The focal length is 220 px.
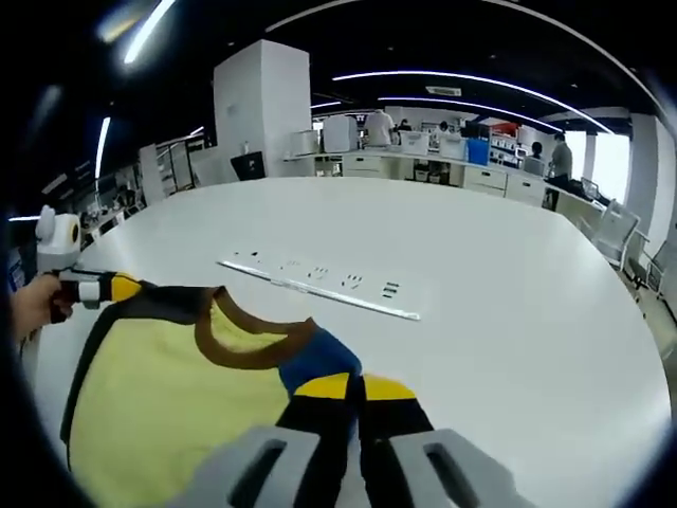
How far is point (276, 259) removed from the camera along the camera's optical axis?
29.7cm

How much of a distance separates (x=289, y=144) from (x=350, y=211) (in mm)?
2551

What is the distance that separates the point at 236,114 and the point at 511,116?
245.49 inches

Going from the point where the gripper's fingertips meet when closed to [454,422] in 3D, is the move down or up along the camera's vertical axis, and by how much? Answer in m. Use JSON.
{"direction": "down", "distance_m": 0.045}

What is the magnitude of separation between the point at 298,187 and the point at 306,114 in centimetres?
262.9

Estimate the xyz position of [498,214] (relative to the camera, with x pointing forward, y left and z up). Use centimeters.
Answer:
(43.9, -35.6, 13.7)

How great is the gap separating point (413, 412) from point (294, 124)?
10.182 ft

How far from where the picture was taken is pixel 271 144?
2.173 m

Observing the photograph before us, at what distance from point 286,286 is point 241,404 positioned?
14.5 centimetres

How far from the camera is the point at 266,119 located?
1977 mm

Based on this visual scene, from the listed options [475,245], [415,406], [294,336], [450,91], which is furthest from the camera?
[450,91]

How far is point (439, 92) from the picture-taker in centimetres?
389.9

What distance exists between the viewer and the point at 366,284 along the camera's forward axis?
0.243m

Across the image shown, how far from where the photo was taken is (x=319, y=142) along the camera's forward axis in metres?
2.123

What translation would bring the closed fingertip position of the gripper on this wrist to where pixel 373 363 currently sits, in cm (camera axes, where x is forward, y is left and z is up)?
(3.2, -0.6, -1.5)

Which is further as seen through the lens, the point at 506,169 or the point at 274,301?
the point at 506,169

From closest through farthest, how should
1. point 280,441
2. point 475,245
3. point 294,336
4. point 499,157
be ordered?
point 280,441 < point 294,336 < point 475,245 < point 499,157

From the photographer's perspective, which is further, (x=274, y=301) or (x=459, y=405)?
(x=274, y=301)

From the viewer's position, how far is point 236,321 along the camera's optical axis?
0.192m

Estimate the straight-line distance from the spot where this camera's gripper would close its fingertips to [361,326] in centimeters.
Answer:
6.5

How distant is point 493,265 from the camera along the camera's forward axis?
0.860 ft

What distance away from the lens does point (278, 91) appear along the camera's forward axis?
6.397 ft

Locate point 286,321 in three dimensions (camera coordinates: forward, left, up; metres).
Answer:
(0.200, 0.061, -0.047)

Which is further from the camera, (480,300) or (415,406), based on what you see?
(480,300)

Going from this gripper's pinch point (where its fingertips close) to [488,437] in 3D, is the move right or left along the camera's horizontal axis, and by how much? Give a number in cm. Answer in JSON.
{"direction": "right", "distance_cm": 7.9}

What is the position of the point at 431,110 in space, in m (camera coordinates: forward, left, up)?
(4.575, -2.162, 4.333)

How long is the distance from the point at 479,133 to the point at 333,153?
4197 mm
